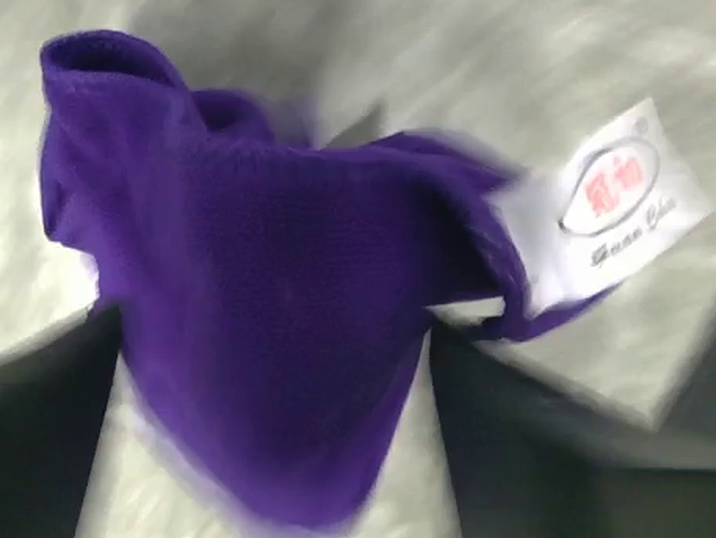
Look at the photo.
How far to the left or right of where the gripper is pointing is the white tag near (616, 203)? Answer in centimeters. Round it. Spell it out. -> Right: fourteen centimetres.
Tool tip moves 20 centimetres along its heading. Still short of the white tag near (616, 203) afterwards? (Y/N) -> N.
